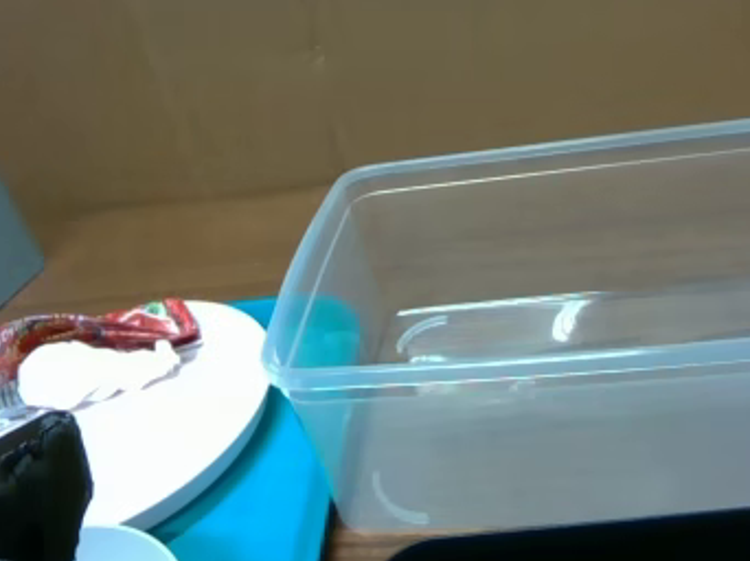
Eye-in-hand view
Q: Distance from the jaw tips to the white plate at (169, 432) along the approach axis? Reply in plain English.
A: Still 21 cm.
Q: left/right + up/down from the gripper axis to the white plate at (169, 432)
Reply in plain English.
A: The gripper should go 13 cm left and 20 cm down.
